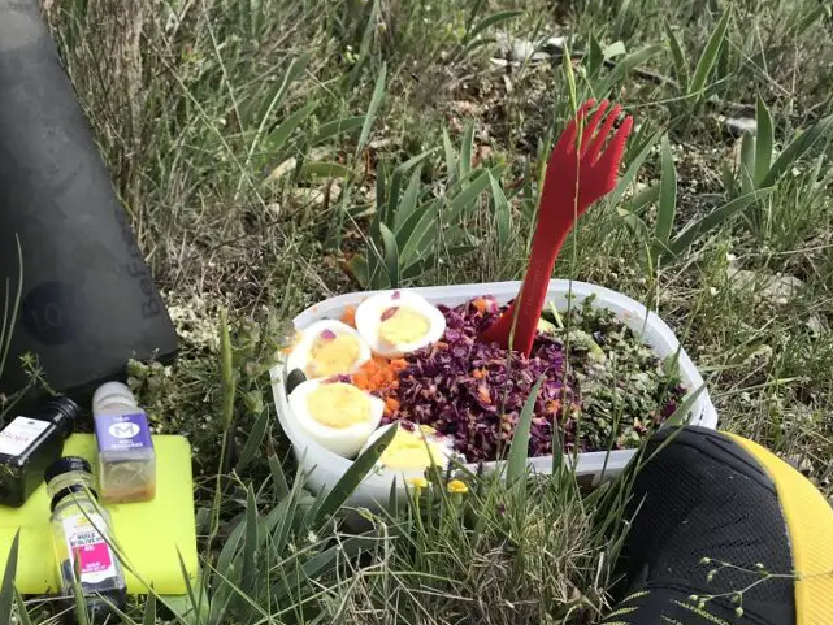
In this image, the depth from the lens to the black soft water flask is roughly seventy-four centimetres.
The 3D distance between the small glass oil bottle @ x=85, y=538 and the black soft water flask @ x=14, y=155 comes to twenty centimetres.
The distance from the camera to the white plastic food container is eighty-two centimetres.
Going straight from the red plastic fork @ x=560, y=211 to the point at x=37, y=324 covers twenty-six centimetres.
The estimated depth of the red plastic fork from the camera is seventy-one centimetres.
